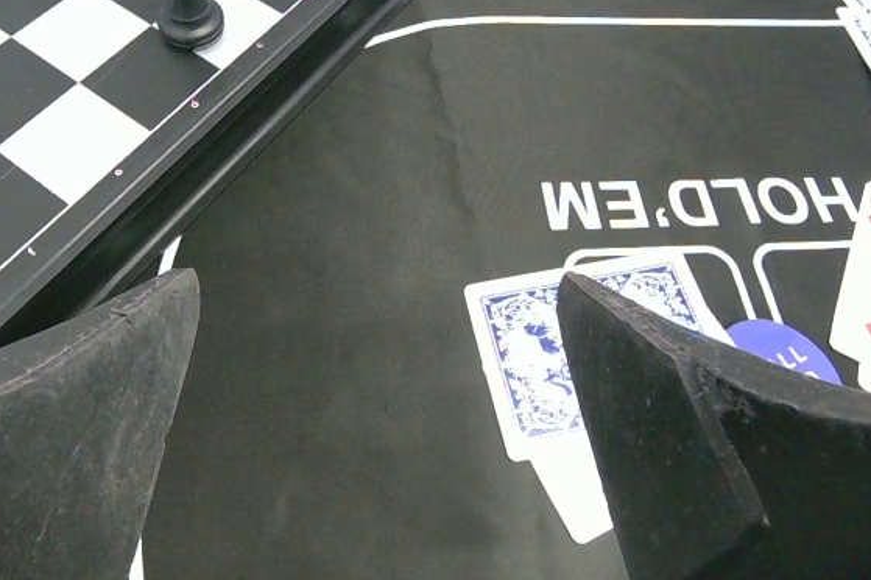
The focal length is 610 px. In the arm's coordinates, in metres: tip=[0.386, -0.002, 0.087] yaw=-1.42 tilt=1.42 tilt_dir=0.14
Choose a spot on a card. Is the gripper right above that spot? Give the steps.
Card: at (862, 326)
Spot straight below the gripper: (364, 371)
Error right in the image: about 0.189 m
Error up in the image: about 0.020 m
Image right, in the arm's axes = (cos(yaw), sin(yaw)) = (cos(-1.42), sin(-1.42)) = (0.150, -0.989)
Image up, in the arm's axes = (-sin(yaw), cos(yaw)) = (0.989, 0.150)
Move = error right * image right + error up * image up = 0.189 * (0.150, -0.989) + 0.020 * (0.989, 0.150) = (0.048, -0.184) m
New position = tip + move = (0.386, -0.002) + (0.048, -0.184) = (0.434, -0.186) m
Length of the move = sqrt(0.048^2 + (-0.184)^2) = 0.190 m
Lined up (within 0.02 m)? 0.190 >= 0.02, so no
